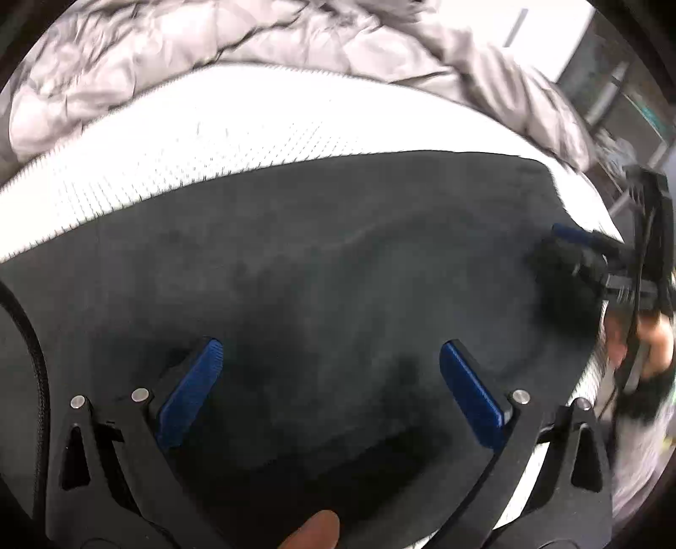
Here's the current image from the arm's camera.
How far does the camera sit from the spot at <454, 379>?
9.8 cm.
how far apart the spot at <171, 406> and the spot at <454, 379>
Close to 11.2 cm.
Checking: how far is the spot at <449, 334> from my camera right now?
About 15.4 cm.
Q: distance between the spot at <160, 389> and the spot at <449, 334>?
Roughly 16.1 cm.
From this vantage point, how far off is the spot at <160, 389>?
Its depth is about 7.0 cm.
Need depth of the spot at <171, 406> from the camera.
6.6 cm or so.
